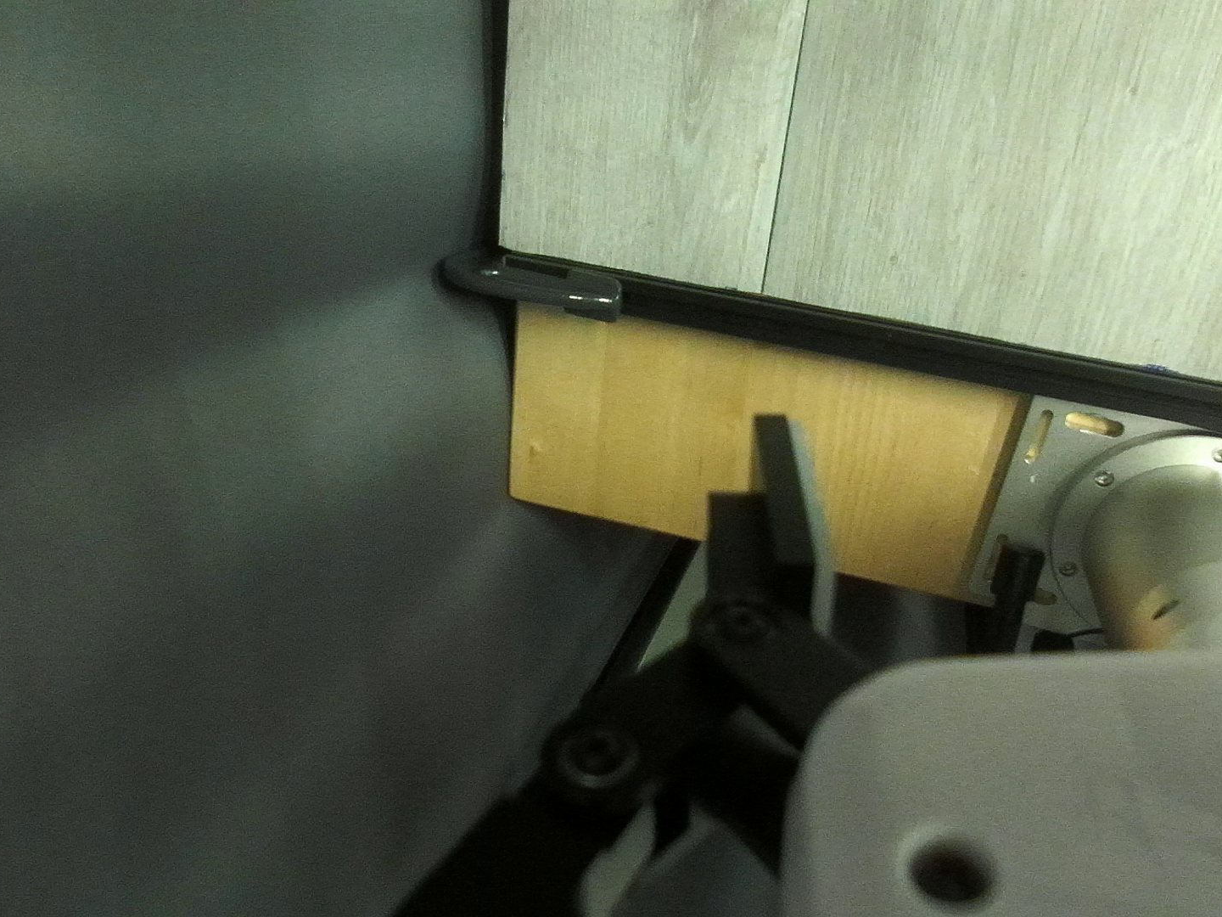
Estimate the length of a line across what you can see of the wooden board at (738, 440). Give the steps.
Real size ~ 28.9 cm
Edge pixels: (515, 391), (992, 497)
Size in the image = sqrt((992 - 515)**2 + (497 - 391)**2) = 489 px
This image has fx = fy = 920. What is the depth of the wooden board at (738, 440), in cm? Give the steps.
Depth = focal length * real size / size in the image = 920 * 28.9 / 489 = 54.4 cm
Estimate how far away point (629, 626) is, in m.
0.77
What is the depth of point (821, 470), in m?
0.53
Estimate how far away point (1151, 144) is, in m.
0.43
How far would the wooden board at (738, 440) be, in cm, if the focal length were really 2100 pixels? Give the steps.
Depth = focal length * real size / size in the image = 2100 * 28.9 / 489 = 124.1 cm
